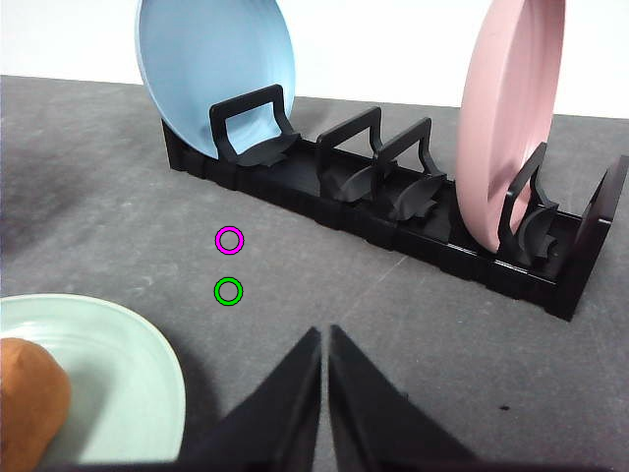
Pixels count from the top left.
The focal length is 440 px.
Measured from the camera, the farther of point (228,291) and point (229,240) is point (229,240).
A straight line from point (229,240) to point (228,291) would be 66 millimetres long.
